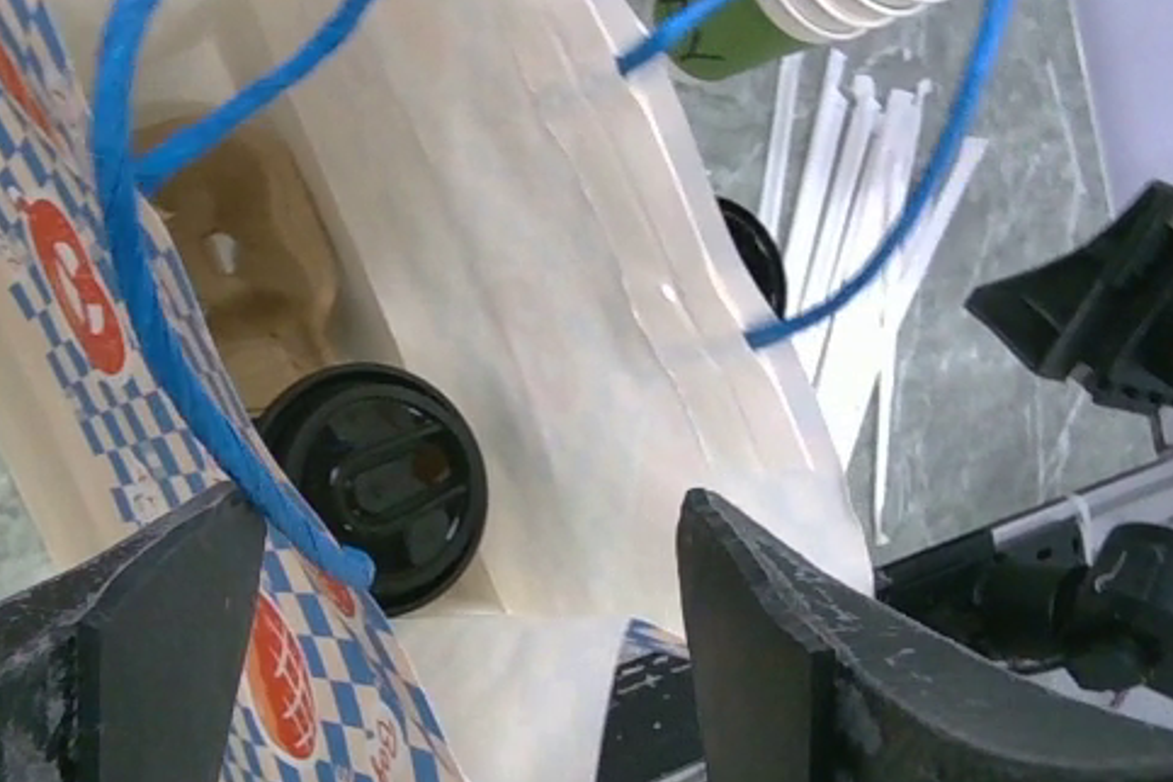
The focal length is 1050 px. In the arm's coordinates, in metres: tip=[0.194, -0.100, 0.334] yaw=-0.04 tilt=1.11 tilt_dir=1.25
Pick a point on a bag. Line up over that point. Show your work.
Bag: pixel (501, 256)
Where the gripper would land: (105, 519)
Gap right in the image ≈ 0.090 m
Gap up in the image ≈ 0.086 m
Image right, in the arm's axes = (cos(yaw), sin(yaw)) = (cos(-0.04), sin(-0.04)) = (0.999, -0.040)
Image up, in the arm's axes = (-sin(yaw), cos(yaw)) = (0.040, 0.999)
Move = gap right * image right + gap up * image up = 0.090 * (0.999, -0.040) + 0.086 * (0.040, 0.999) = (0.093, 0.082) m
Target = tip + move = (0.194, -0.100) + (0.093, 0.082) = (0.287, -0.018) m
Distance to move = sqrt(0.093^2 + 0.082^2) = 0.124 m
Lined up before the move (within 0.02 m)? 0.124 >= 0.02, so no
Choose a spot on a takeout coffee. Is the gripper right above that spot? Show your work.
Takeout coffee: pixel (377, 482)
Where the gripper would land: (105, 519)
Gap right in the image ≈ 0.068 m
Gap up in the image ≈ 0.014 m
Image right, in the arm's axes = (cos(yaw), sin(yaw)) = (cos(-0.04), sin(-0.04)) = (0.999, -0.040)
Image up, in the arm's axes = (-sin(yaw), cos(yaw)) = (0.040, 0.999)
Move = gap right * image right + gap up * image up = 0.068 * (0.999, -0.040) + 0.014 * (0.040, 0.999) = (0.068, 0.011) m
Target = tip + move = (0.194, -0.100) + (0.068, 0.011) = (0.262, -0.089) m
Distance to move = sqrt(0.068^2 + 0.011^2) = 0.069 m
Lined up (within 0.02 m)? 0.069 >= 0.02, so no
